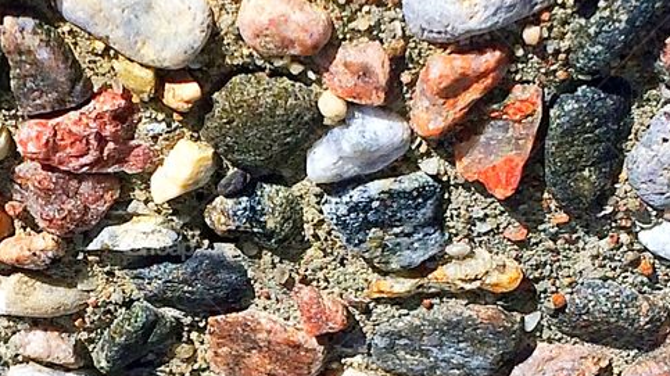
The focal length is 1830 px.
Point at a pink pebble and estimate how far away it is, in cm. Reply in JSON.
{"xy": [282, 22], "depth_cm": 28.9}
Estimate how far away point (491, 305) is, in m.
0.324
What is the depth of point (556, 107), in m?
0.297
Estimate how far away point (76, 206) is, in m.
0.317
